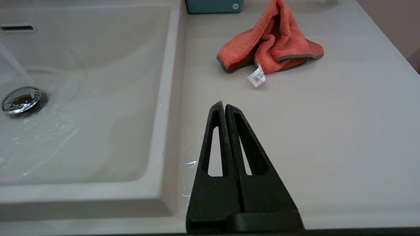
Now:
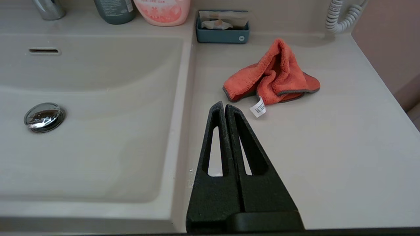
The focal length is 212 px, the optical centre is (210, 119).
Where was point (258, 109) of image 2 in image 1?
[256, 78]
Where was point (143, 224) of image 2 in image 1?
[129, 205]
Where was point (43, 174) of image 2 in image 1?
[24, 162]
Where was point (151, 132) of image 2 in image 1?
[140, 111]
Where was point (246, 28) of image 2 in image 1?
out of view
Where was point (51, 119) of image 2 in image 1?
[30, 104]
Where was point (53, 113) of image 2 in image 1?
[33, 98]
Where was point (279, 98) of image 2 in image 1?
[279, 66]
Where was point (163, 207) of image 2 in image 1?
[151, 185]
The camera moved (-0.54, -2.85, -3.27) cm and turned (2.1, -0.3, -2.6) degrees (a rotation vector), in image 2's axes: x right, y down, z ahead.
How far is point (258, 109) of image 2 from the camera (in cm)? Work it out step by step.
Match in image 1: (256, 78)
Lens distortion: small
With the camera's turn undone = (256, 78) rotated by (-2.1, 0.3, 2.6) degrees = (259, 88)
Shift in y = 88 - 109 = -21 px
Pixels from centre = 88 - 119 = -31 px
Depth = (focal length * move down - pixels from centre * move ahead) / shift = (212 * (-2.85) - (-31) * (-3.27)) / (-21) = (-604.2 - 101.37) / (-21) = -705.57 / (-21) = 33.6 cm
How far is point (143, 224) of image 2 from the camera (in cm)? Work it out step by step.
Match in image 1: (129, 205)
Lens distortion: small
With the camera's turn undone = (129, 205) rotated by (-2.1, 0.3, 2.6) degrees = (125, 210)
Shift in x = 125 - 143 = -18 px
Pixels from centre = 125 - 210 = -85 px
Depth = (focal length * move right - pixels from centre * move ahead) / shift = (212 * (-0.54) - (-85) * (-3.27)) / (-18) = (-114.48 - 277.95) / (-18) = -392.43 / (-18) = 21.8 cm
